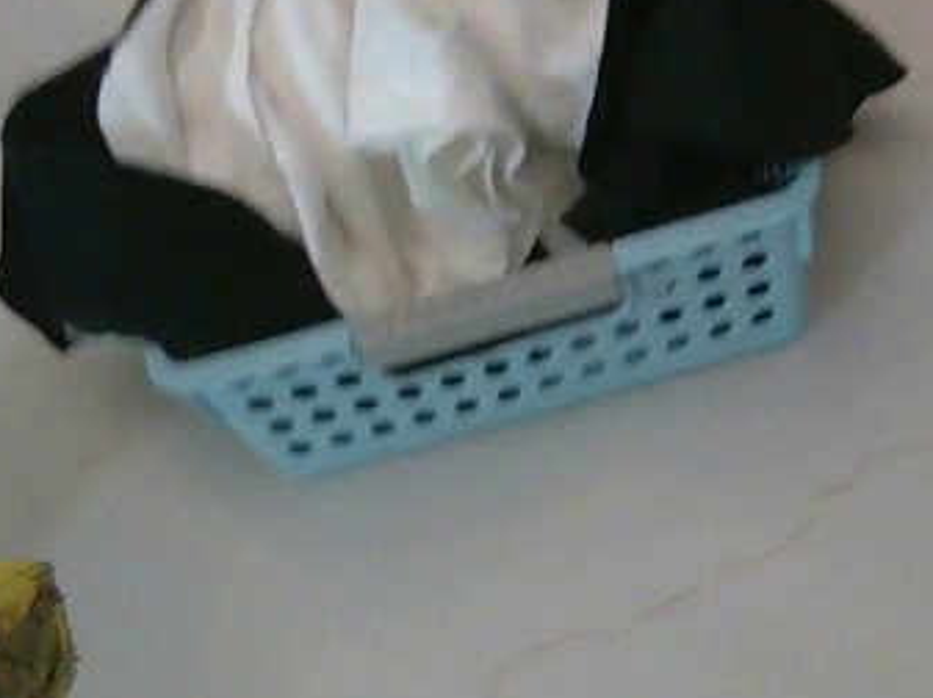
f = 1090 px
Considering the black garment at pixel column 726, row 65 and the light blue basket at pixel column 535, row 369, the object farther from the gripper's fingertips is the light blue basket.
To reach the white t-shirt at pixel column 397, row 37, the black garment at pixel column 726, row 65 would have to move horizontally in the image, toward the left.
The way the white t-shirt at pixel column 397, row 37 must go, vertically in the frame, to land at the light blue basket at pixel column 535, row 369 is down.
